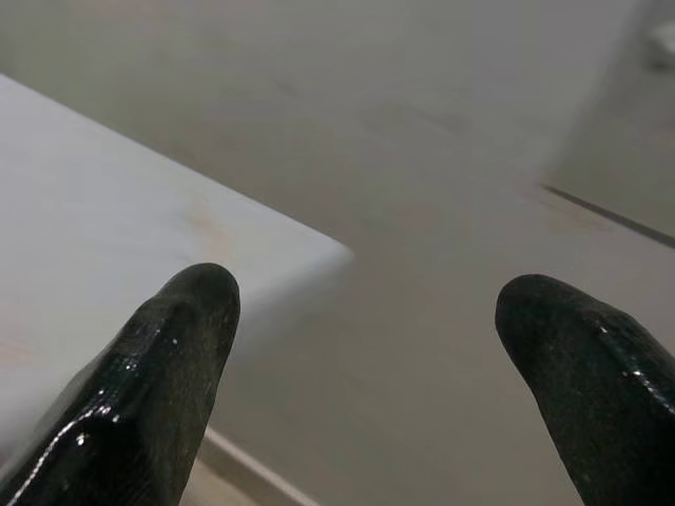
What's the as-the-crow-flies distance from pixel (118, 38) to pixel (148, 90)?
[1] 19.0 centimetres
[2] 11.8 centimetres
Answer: [2]
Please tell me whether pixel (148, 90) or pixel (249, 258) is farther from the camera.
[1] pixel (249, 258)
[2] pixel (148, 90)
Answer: [2]
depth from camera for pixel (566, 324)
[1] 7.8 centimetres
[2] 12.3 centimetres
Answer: [1]
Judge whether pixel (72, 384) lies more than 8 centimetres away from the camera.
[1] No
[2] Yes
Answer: [1]
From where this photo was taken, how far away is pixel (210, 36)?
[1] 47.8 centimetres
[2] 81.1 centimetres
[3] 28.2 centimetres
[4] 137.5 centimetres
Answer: [2]
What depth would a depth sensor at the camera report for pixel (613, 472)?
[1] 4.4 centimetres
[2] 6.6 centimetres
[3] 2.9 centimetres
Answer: [2]
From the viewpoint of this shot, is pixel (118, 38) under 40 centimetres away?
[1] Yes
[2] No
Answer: [2]
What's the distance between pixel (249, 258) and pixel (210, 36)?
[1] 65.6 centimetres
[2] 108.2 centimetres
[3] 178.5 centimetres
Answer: [1]
